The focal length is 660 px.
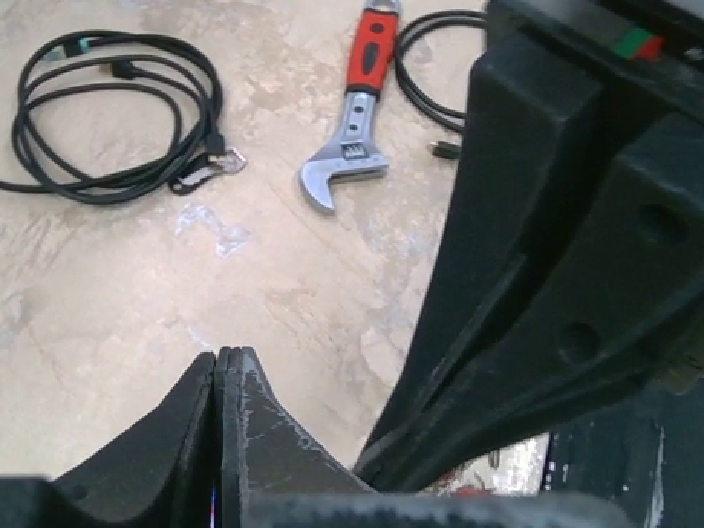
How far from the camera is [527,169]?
12.5cm

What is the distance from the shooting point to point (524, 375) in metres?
0.143

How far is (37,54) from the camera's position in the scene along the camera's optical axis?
512 millimetres

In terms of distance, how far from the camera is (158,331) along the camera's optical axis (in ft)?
1.426

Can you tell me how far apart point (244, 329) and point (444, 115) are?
0.836 feet

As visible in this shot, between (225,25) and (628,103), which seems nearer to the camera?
(628,103)

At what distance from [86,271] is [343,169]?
0.673 feet

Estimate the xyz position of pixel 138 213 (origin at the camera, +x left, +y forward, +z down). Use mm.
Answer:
(161, 477, -38)

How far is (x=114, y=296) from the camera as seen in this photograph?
442 mm

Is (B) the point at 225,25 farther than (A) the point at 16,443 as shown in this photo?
Yes

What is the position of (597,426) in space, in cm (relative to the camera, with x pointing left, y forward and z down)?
(-15.4, 44.4, 10.3)

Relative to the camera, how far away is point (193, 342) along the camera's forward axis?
1.424 feet

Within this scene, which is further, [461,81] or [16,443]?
[461,81]

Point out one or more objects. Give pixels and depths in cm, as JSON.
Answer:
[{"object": "red-handled silver adjustable wrench", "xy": [354, 106], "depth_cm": 54.5}]

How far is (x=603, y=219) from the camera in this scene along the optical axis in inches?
4.64

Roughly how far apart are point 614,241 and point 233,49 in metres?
0.516

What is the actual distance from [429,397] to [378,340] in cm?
29.8

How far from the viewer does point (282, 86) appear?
1.840 ft
